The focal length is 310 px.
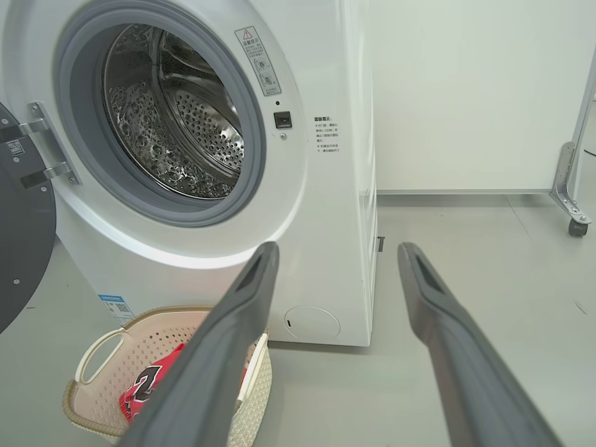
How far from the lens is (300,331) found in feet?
1.915

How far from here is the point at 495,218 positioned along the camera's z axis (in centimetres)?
92.7

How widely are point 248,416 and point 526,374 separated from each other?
480 millimetres

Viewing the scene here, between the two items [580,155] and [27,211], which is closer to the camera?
[27,211]

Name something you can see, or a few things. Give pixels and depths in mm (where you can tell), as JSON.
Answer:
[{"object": "basket", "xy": [108, 338]}, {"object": "red clothes", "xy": [142, 384], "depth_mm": 451}, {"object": "washing machine", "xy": [326, 205], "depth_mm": 439}]

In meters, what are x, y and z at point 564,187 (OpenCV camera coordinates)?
(0.827, -0.115, 0.868)

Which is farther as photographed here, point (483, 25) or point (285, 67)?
point (483, 25)

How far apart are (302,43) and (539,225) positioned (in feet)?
2.959

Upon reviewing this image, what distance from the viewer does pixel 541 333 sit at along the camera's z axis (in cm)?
54.1

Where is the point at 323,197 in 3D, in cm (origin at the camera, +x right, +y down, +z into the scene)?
(3.7, -3.7, 43.5)

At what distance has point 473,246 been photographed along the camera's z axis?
822mm

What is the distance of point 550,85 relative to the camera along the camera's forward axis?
2.591ft

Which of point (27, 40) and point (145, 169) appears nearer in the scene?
point (27, 40)

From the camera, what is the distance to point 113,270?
0.616 meters

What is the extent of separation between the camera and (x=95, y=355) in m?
0.591

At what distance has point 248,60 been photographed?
39.8cm

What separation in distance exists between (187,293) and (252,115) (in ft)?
1.164

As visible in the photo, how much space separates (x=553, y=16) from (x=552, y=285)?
68.6 cm
